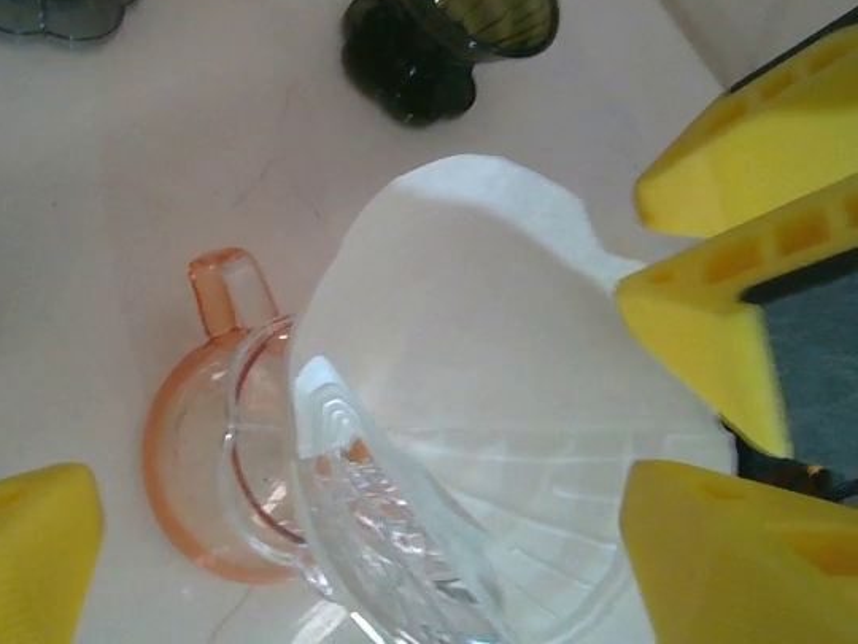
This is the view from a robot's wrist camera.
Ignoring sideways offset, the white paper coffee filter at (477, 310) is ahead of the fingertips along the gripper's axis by 7.0 centimeters.
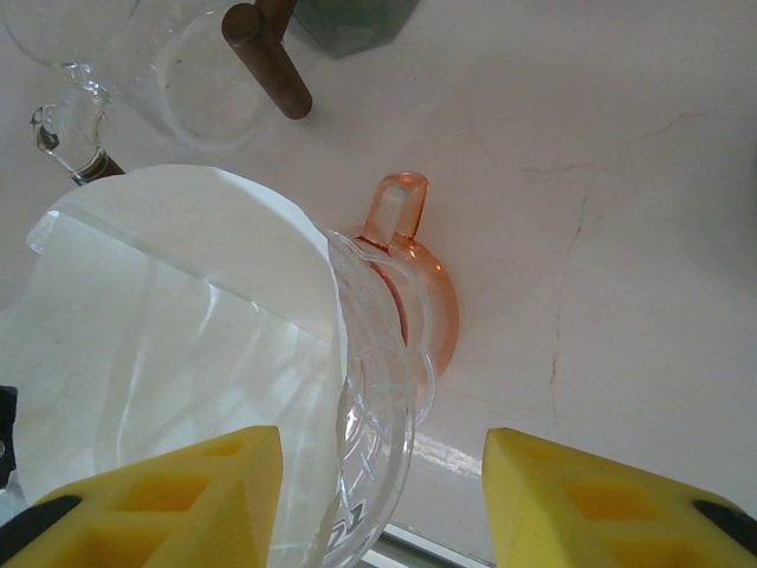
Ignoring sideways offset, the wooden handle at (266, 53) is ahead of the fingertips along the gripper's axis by 15.9 centimeters.
